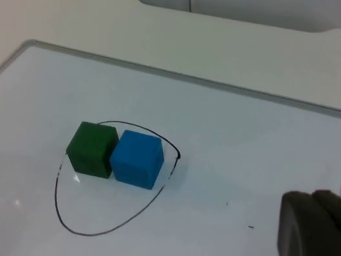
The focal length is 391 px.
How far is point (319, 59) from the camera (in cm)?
64.0
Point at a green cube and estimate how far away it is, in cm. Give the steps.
Position in the image: (92, 149)
Edges: (85, 173), (97, 123)
Size in the image = sqrt((97 - 85)^2 + (173 - 123)^2) = 51 px
Real size ≈ 6.5 cm
Depth = focal length * real size / size in the image = 391 * 6.5 / 51 = 49.8 cm
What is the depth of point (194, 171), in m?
0.507
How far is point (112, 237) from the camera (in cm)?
45.7
